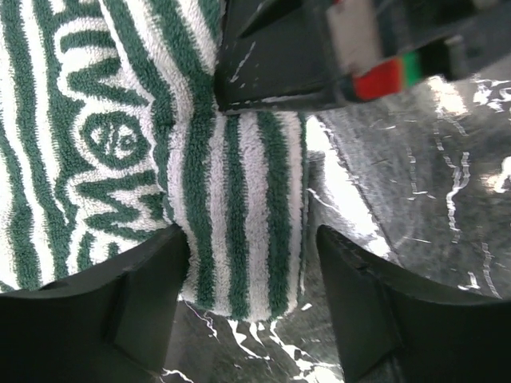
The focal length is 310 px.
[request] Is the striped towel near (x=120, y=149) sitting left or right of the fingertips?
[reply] Confirmed: left.
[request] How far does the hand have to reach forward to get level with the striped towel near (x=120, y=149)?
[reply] Looks like 3.5 centimeters.
